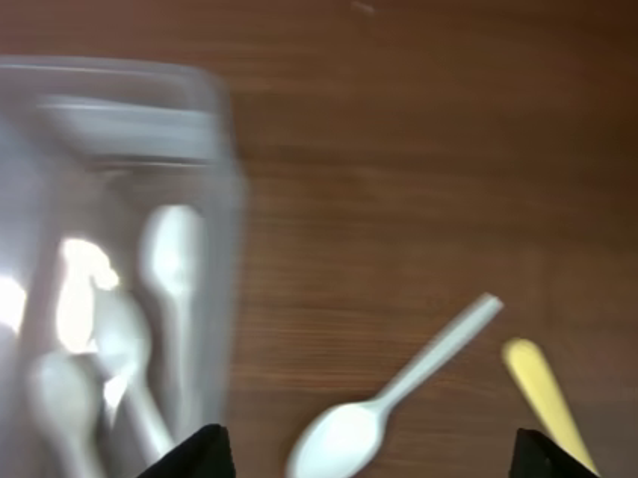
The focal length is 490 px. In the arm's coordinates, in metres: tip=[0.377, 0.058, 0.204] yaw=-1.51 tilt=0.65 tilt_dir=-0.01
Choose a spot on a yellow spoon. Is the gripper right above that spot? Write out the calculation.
Yellow spoon: at (523, 357)
Going straight down, the gripper lands at: (354, 401)
Gap right in the picture ≈ 0.108 m
Gap up in the picture ≈ 0.027 m
Picture right, in the arm's axes = (cos(yaw), sin(yaw)) = (cos(-1.51), sin(-1.51)) = (0.061, -0.998)
Picture up, in the arm's axes = (-sin(yaw), cos(yaw)) = (0.998, 0.061)
Move = gap right × picture right + gap up × picture up = 0.108 × (0.061, -0.998) + 0.027 × (0.998, 0.061) = (0.034, -0.106) m
Goal = tip + move = (0.377, 0.058) + (0.034, -0.106) = (0.411, -0.048) m
Length of the move = √(0.034² + (-0.106)²) = 0.111 m
Lined up (within 0.02 m)? 0.111 ≥ 0.02, so no
